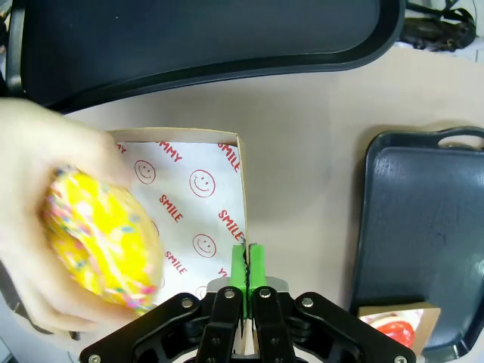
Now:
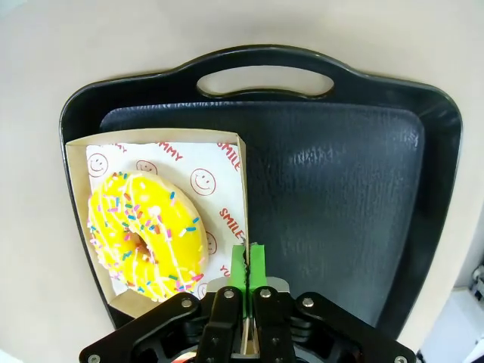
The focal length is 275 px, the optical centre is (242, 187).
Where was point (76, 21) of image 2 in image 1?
[357, 80]
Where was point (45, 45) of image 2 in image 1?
[328, 90]
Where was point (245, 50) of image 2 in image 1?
[469, 129]
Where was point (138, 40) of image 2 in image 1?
[401, 106]
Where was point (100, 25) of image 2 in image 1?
[376, 89]
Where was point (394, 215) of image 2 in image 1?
out of view
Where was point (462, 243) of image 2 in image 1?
out of view
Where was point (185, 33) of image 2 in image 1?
[426, 108]
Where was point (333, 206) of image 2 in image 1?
[479, 206]
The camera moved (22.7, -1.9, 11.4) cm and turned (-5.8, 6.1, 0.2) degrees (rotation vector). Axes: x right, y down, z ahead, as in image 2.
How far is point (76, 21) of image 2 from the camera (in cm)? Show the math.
In image 1: (357, 80)
Lens distortion: too large to triangulate
Depth by eye ~ 15.7 cm
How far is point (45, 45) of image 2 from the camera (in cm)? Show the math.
In image 1: (328, 90)
Lens distortion: too large to triangulate
Depth by eye ~ 16.3 cm
